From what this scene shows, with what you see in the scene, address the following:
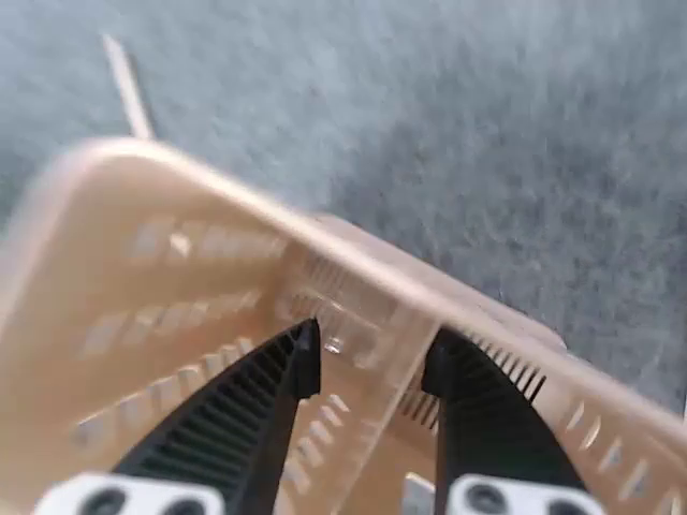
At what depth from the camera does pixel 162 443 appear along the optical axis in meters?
0.086

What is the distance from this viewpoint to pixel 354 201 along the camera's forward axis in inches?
9.50

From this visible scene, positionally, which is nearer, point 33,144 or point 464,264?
point 464,264

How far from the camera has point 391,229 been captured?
0.780 ft

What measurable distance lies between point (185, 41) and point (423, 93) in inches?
5.25

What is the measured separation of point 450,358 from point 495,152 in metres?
0.141

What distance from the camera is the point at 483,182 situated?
0.758 ft

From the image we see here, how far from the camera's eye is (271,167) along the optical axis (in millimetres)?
250

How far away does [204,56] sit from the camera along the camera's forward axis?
26.1cm

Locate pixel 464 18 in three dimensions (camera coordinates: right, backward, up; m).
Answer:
(0.053, -0.235, 0.116)

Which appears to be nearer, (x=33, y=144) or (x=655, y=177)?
(x=655, y=177)

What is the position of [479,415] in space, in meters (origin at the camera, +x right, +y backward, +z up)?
(0.025, -0.097, -0.031)

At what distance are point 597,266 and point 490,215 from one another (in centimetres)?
5.3

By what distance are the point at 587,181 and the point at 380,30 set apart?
0.406 feet

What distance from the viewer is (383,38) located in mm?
241

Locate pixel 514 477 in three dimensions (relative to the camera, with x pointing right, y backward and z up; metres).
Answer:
(0.027, -0.080, -0.036)

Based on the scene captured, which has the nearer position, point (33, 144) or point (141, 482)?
point (141, 482)

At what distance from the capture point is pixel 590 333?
0.222 m

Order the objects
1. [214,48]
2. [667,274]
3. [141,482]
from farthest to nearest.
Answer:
[214,48] > [667,274] > [141,482]

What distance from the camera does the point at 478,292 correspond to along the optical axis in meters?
0.230

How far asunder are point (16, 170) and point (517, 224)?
10.88 inches

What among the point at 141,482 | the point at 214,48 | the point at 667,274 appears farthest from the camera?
the point at 214,48
